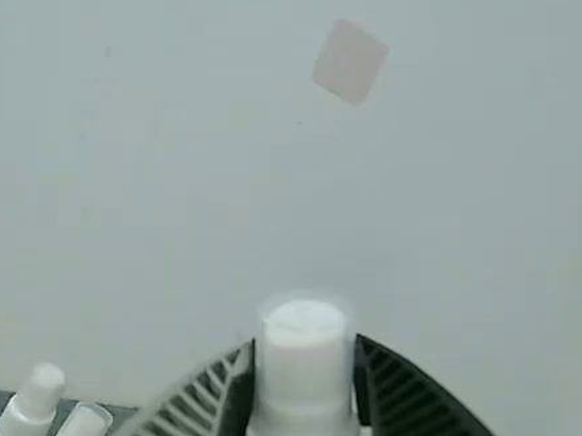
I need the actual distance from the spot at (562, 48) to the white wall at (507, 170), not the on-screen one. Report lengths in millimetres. 132 mm
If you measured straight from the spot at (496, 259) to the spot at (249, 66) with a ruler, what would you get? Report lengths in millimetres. 352 mm
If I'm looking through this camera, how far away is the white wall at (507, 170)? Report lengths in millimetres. 633 mm
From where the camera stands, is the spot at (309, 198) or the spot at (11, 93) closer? The spot at (11, 93)
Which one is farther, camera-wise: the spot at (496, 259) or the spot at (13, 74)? The spot at (496, 259)
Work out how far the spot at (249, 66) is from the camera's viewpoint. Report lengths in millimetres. 517 mm
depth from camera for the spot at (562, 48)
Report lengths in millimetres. 605 mm
